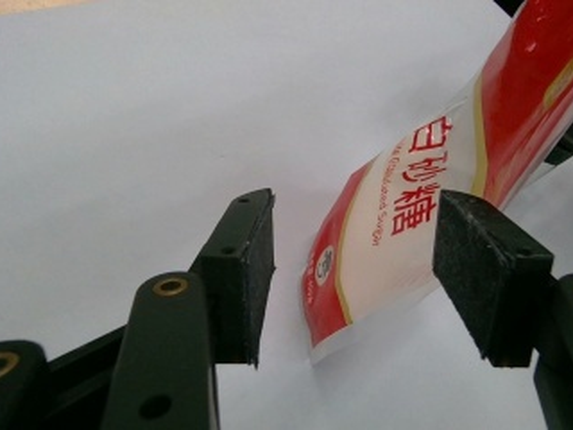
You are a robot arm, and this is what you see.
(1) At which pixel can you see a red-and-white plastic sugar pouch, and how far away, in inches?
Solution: <437, 180>, 6.1in
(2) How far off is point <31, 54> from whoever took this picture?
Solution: approx. 10.4in
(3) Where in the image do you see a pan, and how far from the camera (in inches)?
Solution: I don't see any pan in this image.
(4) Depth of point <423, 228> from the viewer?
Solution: approx. 5.5in
